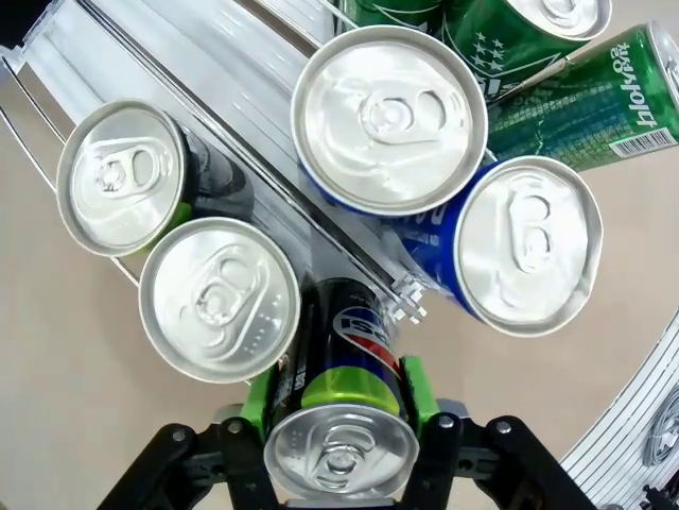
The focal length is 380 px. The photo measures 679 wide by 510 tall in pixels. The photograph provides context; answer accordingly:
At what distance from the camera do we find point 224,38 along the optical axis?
0.705 feet

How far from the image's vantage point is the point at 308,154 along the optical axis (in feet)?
0.31

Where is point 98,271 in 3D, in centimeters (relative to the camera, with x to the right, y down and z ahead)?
(-17.2, 1.0, 23.2)

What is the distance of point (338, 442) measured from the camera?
105mm

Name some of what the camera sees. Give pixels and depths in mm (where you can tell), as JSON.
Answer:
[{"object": "dark can", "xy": [342, 367], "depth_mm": 121}, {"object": "wire divider", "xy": [405, 308]}]

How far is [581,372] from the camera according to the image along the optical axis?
10.31 inches

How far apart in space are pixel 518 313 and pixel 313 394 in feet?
0.21

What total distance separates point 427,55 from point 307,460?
12.3cm

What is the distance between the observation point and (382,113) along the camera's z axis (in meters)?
0.09

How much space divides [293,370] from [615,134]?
0.16 meters

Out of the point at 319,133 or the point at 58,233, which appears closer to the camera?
the point at 319,133

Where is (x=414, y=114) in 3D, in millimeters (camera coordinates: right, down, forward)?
(19, -37, 93)

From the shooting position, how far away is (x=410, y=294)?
239 millimetres

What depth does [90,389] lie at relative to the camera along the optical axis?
0.24 m

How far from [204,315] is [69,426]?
26.2 cm

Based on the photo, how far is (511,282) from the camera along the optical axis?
10.0 centimetres

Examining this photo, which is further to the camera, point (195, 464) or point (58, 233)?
point (58, 233)

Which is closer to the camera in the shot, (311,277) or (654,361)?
(311,277)
